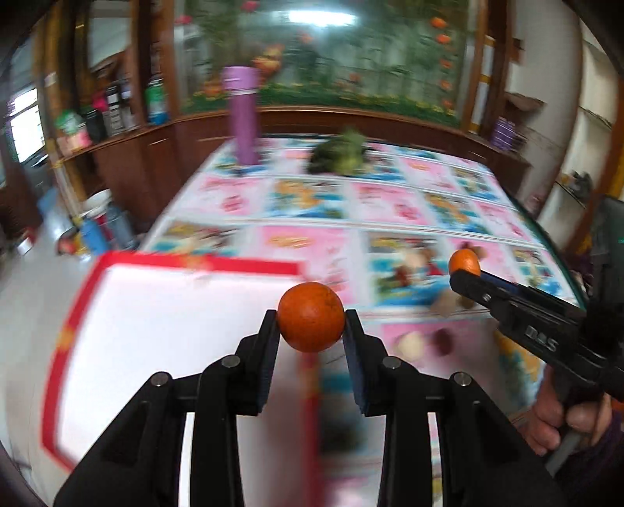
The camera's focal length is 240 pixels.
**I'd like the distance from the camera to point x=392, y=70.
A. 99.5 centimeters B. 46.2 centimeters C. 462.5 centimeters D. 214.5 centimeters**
A

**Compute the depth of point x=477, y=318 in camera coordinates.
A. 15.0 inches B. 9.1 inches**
B

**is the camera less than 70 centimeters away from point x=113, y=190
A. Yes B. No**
B

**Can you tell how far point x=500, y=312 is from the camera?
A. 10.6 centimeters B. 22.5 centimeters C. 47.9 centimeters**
A

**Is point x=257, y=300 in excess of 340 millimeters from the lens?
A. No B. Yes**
A

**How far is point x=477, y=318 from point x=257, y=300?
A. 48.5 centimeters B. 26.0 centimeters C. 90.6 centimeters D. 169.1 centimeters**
B

